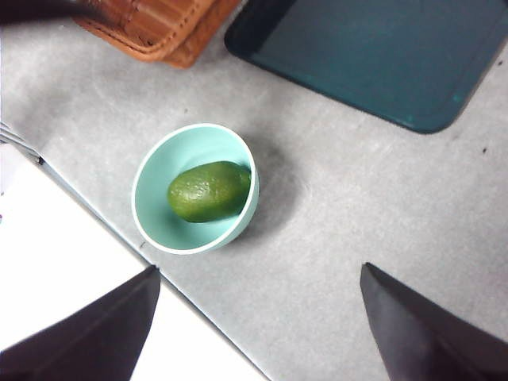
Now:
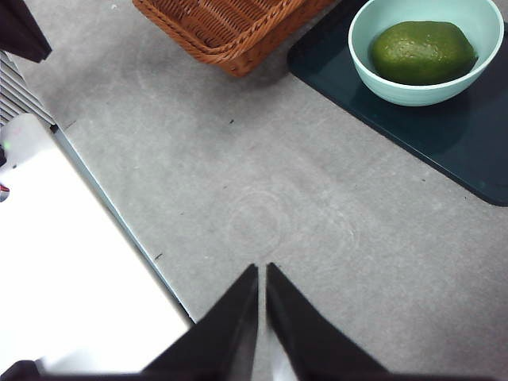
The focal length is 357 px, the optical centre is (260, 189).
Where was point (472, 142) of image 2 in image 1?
[397, 83]
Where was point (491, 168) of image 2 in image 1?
[416, 102]
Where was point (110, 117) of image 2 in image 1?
[78, 130]
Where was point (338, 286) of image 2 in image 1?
[300, 235]
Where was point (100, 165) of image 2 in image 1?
[77, 176]
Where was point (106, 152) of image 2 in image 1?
[80, 163]
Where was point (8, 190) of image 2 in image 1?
[1, 216]
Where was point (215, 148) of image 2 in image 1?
hidden
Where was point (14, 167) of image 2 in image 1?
[2, 193]
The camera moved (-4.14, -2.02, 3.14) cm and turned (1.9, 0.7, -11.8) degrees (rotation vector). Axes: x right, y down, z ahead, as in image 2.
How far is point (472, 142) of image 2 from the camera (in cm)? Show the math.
In image 1: (397, 83)
Lens distortion: small
Corrected for the turn = (397, 83) rotated by (-1.9, -0.7, 11.8) degrees = (408, 125)
Disparity in x = 408 - 472 = -64 px
Pixels from centre = 408 - 260 = 148 px
Depth = (focal length * move right - pixels from centre * move ahead) / disparity = (357 * (-4.14) - 148 * 3.14) / (-64) = (-1477.98 - 464.72) / (-64) = -1942.7 / (-64) = 30.4 cm
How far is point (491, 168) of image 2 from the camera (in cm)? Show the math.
In image 1: (416, 102)
Lens distortion: small
Corrected for the turn = (416, 102) rotated by (-1.9, -0.7, 11.8) degrees = (423, 148)
Disparity in x = 423 - 491 = -68 px
Pixels from centre = 423 - 260 = 163 px
Depth = (focal length * move right - pixels from centre * move ahead) / disparity = (357 * (-4.14) - 163 * 3.14) / (-68) = (-1477.98 - 511.82) / (-68) = -1989.8 / (-68) = 29.3 cm
